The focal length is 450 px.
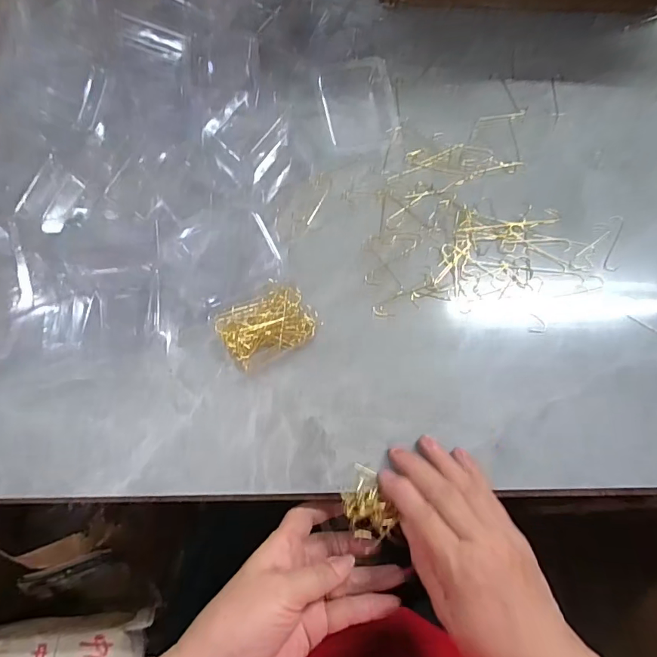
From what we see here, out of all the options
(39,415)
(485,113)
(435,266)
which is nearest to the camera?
(39,415)

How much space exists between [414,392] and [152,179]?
0.304 meters

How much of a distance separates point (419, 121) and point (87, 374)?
1.306 ft

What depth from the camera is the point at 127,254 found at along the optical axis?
380 mm

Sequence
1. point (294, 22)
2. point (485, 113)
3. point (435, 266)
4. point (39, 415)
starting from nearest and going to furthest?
point (39, 415)
point (435, 266)
point (485, 113)
point (294, 22)

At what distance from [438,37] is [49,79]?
0.436 metres

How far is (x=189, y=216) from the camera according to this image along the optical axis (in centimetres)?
40.7

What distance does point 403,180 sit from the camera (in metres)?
0.435

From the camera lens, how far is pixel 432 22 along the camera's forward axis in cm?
53.7

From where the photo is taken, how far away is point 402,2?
0.542m

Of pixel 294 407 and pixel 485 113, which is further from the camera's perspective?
pixel 485 113

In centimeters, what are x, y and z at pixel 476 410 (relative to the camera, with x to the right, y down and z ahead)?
(11.5, 6.4, 34.8)

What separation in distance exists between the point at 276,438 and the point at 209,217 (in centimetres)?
21.0

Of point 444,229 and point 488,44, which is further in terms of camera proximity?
point 488,44

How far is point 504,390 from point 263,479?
0.200 m

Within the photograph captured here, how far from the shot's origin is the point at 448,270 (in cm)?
39.5

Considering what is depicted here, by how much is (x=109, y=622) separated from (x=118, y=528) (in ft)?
0.405

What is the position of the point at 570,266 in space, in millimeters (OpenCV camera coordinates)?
(218, -56, 404)

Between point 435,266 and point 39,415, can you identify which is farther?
point 435,266

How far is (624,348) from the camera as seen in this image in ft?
1.238

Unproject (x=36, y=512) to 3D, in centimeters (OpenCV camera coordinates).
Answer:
(-38.4, 24.2, 58.9)

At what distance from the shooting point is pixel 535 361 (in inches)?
14.62

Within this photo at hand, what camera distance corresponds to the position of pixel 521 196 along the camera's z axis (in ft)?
1.429
